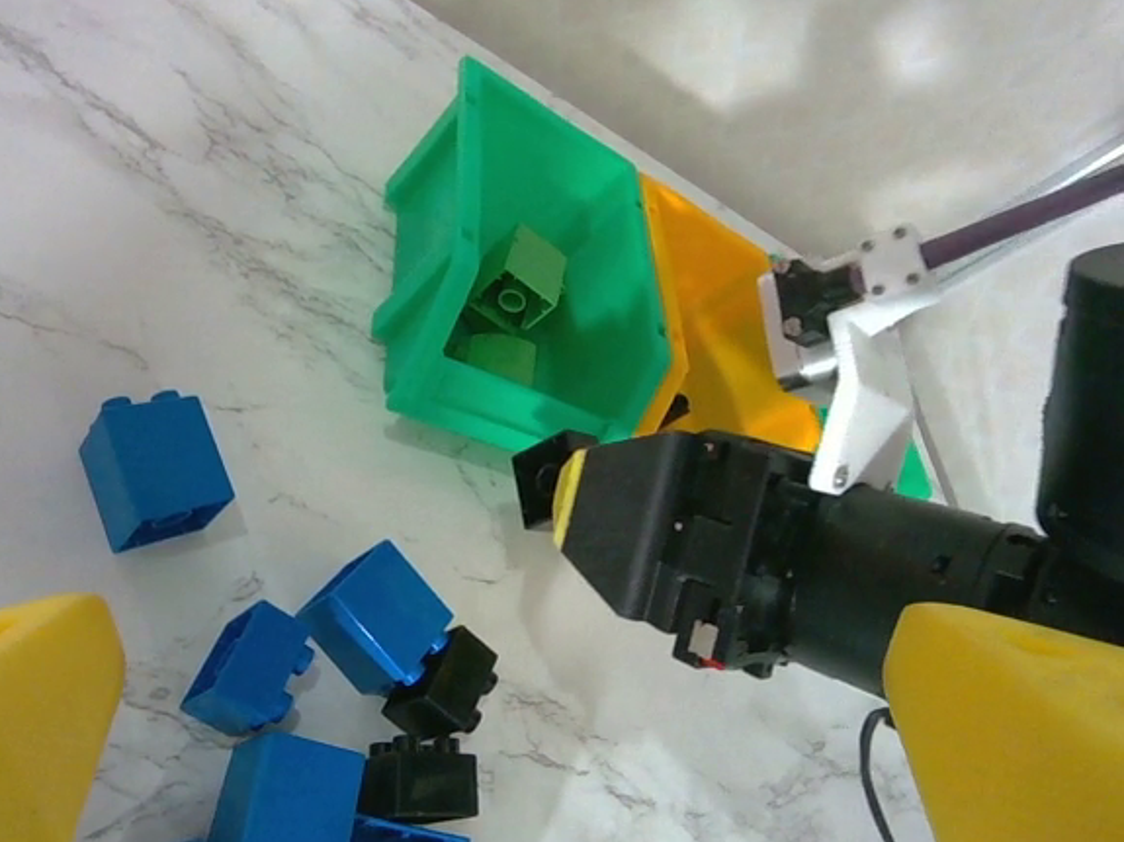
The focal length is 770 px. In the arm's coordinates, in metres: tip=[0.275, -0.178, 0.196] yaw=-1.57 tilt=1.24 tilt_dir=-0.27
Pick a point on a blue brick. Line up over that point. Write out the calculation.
Blue brick: pixel (153, 462)
Spot straight below the gripper: (101, 804)
Error right in the picture ≈ -0.021 m (measured in the arm's xy plane; from this camera angle, the point appears right of the landing spot)
Error up in the picture ≈ 0.091 m
Picture right, in the arm's axes = (cos(yaw), sin(yaw)) = (cos(-1.57), sin(-1.57)) = (0.001, -1.000)
Picture up, in the arm's axes = (-sin(yaw), cos(yaw)) = (1.000, 0.001)
Move = error right * picture right + error up * picture up = -0.021 * (0.001, -1.000) + 0.091 * (1.000, 0.001) = (0.091, 0.021) m
Target = tip + move = (0.275, -0.178) + (0.091, 0.021) = (0.366, -0.157) m
Length of the move = sqrt(0.091^2 + 0.021^2) = 0.093 m
Lined up before moving (within 0.02 m)? 0.093 >= 0.02, so no
